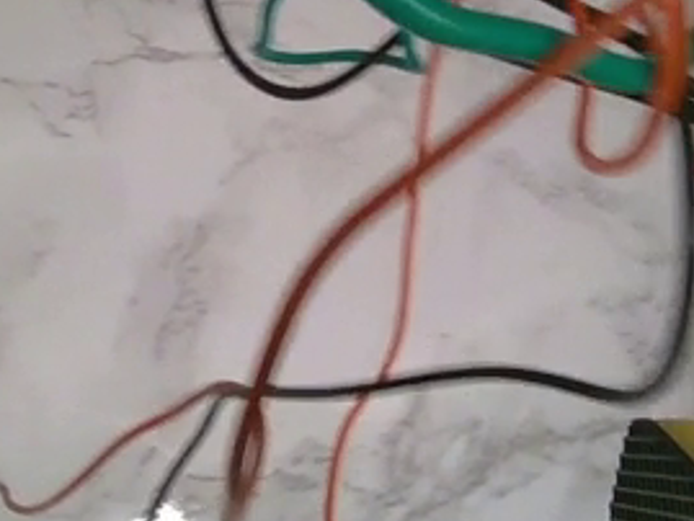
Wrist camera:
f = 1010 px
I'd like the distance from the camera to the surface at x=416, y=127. Approx. 35.5 centimeters
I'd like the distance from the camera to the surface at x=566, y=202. Approx. 41.6 centimeters
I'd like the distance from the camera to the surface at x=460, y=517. Approx. 35.4 centimeters
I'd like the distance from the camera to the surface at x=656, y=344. Approx. 45.5 centimeters
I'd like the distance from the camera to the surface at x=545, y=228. Approx. 40.4 centimeters
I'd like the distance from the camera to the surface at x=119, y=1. Approx. 27.3 centimeters
